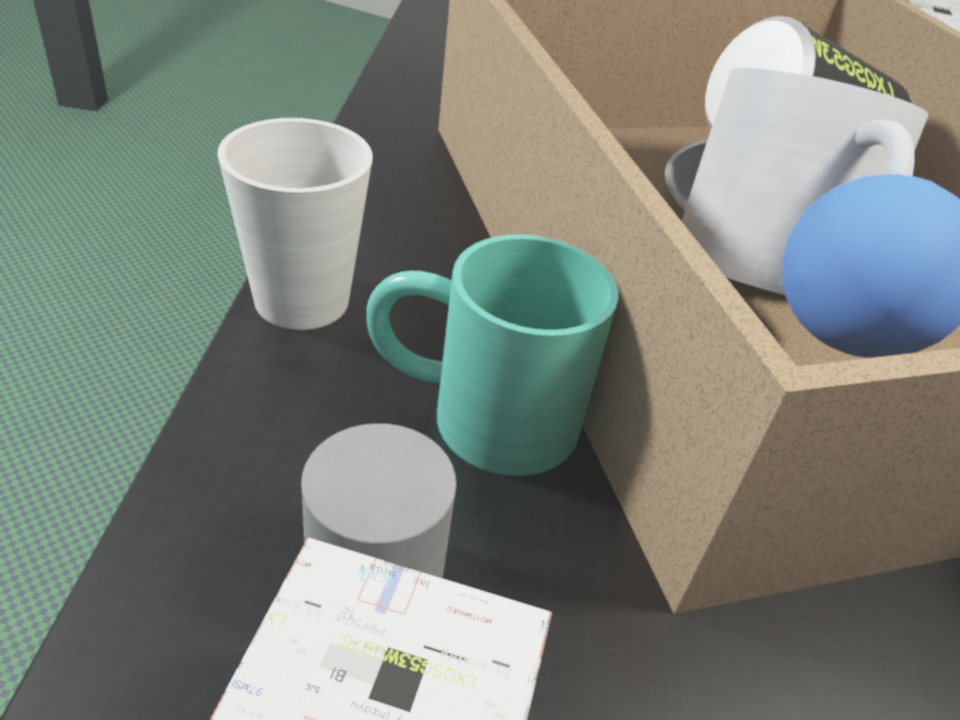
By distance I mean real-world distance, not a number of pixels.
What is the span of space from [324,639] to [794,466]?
0.16 m

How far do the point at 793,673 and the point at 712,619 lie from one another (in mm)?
33

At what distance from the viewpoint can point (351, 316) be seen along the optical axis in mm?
427

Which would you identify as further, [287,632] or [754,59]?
[754,59]

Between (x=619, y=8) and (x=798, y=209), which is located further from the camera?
(x=619, y=8)

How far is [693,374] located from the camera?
285 millimetres

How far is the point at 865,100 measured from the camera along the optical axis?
34.2cm

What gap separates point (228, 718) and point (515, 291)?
22.3cm

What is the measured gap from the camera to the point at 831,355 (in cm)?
44.4

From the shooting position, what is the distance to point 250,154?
394 millimetres

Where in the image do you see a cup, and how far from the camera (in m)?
[297, 223], 0.363 m

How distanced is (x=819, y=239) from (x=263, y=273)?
0.805ft

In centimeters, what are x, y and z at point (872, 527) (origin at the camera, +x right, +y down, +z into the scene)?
(14.9, 6.4, 31.1)

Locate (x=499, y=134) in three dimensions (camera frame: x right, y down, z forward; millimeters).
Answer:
(11, -128, 463)

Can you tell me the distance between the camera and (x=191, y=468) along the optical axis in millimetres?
341

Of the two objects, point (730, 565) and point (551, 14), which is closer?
point (730, 565)

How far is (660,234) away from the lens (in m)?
0.30

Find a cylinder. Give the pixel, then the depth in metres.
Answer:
[381,496], 0.268 metres

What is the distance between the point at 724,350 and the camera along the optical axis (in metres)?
0.27
